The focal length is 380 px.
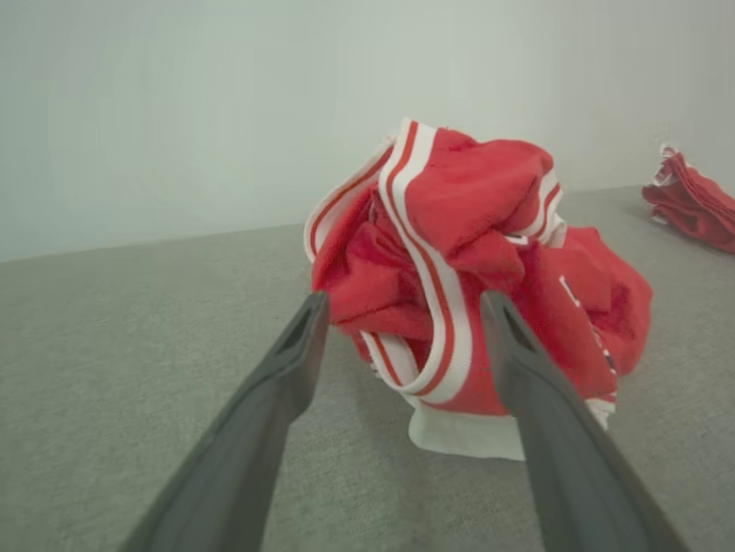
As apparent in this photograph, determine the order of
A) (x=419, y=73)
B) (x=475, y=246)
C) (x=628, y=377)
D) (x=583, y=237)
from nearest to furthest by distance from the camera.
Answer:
(x=475, y=246), (x=628, y=377), (x=583, y=237), (x=419, y=73)

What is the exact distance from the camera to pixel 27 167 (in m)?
0.44

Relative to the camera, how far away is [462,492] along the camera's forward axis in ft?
0.51

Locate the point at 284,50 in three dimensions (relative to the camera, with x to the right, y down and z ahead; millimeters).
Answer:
(-98, -269, 453)

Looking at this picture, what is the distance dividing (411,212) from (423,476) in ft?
0.39

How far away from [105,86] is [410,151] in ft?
1.42

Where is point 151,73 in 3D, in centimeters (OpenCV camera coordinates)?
(-24.0, -22.7, 43.0)

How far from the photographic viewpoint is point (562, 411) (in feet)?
0.21

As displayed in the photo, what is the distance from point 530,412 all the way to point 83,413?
217 mm

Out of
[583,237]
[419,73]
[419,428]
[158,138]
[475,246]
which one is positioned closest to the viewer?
[475,246]

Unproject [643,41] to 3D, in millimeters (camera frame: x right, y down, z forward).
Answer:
(454, -391, 560)

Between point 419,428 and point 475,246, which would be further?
point 419,428

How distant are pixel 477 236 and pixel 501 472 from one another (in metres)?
0.11

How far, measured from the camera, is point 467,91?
1.752 feet

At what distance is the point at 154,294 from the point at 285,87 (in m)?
0.32

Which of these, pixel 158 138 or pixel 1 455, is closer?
pixel 1 455

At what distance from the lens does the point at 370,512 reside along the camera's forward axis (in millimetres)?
150

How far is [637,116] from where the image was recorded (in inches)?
24.65

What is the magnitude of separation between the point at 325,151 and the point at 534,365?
1.626ft

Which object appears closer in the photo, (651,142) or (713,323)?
(713,323)

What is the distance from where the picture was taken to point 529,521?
143 millimetres

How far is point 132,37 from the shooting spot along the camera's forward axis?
1.348 feet

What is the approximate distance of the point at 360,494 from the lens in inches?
6.13
